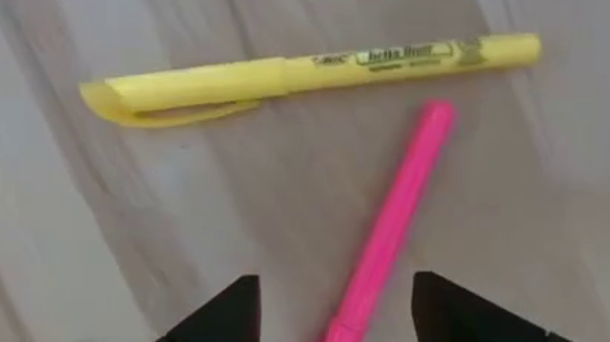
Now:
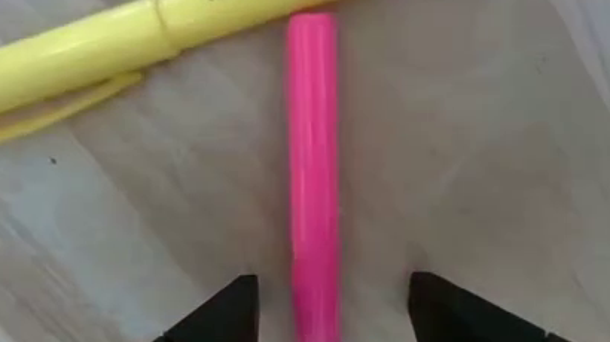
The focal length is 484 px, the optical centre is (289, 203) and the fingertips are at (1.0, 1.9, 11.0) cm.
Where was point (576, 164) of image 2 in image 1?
[523, 207]
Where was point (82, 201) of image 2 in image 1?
[196, 178]
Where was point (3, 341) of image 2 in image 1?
[114, 268]
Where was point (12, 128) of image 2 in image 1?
[164, 120]
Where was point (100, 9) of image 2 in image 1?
[247, 59]
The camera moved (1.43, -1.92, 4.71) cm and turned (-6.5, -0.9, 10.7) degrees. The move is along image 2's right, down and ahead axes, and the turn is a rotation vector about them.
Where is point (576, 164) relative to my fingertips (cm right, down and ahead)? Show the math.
Same point in image 1: (523, 207)
Lens distortion: small
Without the rotation = (523, 207) rotated by (6.5, 0.9, -10.7) degrees = (526, 107)
Disparity in y = 107 - 164 = -57 px
Pixels from centre = 107 - 203 = -96 px
Depth = (focal length * move down - pixels from centre * move ahead) / disparity = (484 * (-1.92) - (-96) * 4.71) / (-57) = (-929.28 - (-452.16)) / (-57) = -477.12 / (-57) = 8.4 cm
Right of the camera = (x - centre x) * depth / focal length = (576 - 289) * 8.4 / 484 = 5.0 cm
Down from the camera = (y - centre y) * depth / focal length = (164 - 203) * 8.4 / 484 = -0.7 cm
Offset = (right, down, depth) - fingertips = (5.0, -0.7, 8.4) - (1.0, 1.9, 11.0) = (4.0, -2.6, -2.6) cm
Would the fingertips close on that exact spot? no
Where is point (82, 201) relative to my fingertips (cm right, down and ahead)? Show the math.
Same point in image 1: (196, 178)
Lens distortion: small
Without the rotation = (196, 178) rotated by (6.5, 0.9, -10.7) degrees = (195, 140)
Disparity in x = 195 - 82 = 113 px
Pixels from centre = 195 - 289 = -94 px
Depth = (focal length * move right - pixels from centre * move ahead) / disparity = (484 * 1.43 - (-94) * 4.71) / 113 = (692.12 - (-442.74)) / 113 = 1134.86 / 113 = 10.0 cm
Right of the camera = (x - centre x) * depth / focal length = (82 - 289) * 10.0 / 484 = -4.3 cm
Down from the camera = (y - centre y) * depth / focal length = (201 - 203) * 10.0 / 484 = 0.0 cm
Offset = (right, down, depth) - fingertips = (-4.3, 0.0, 10.0) - (1.0, 1.9, 11.0) = (-5.3, -1.9, -1.0) cm
Would the fingertips close on that exact spot? no
